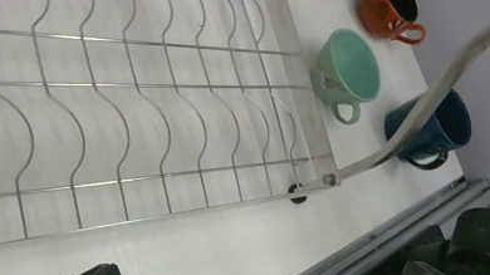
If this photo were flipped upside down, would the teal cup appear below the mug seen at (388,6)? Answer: no
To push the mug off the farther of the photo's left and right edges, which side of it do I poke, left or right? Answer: right
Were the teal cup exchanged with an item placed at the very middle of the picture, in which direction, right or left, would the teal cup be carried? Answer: left
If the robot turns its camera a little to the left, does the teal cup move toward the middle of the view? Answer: no
